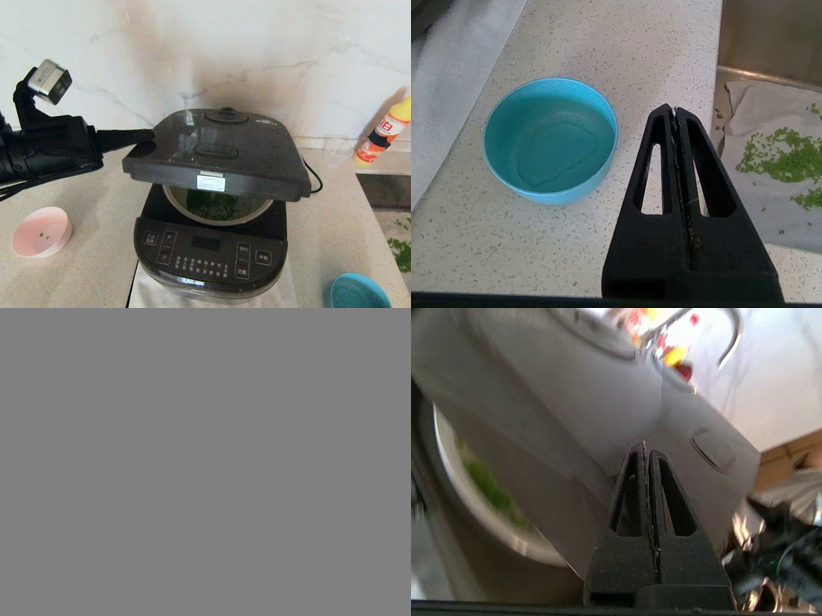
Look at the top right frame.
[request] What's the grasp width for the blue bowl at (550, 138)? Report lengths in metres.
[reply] 0.11
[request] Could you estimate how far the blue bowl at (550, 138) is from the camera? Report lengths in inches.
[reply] 12
